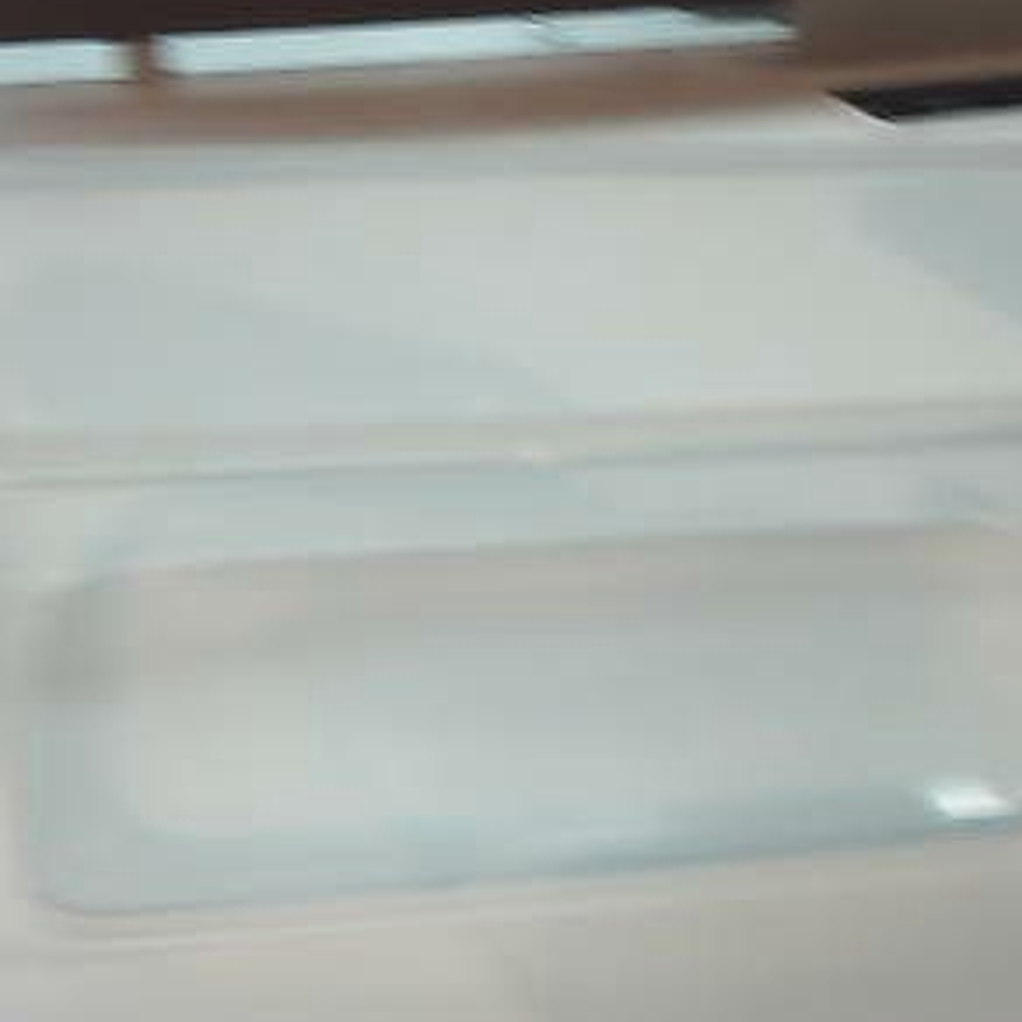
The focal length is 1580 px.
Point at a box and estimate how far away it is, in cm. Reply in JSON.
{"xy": [603, 519], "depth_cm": 43.6}
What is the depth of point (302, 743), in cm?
34.9
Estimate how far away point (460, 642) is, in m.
0.384
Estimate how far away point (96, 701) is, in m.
0.357
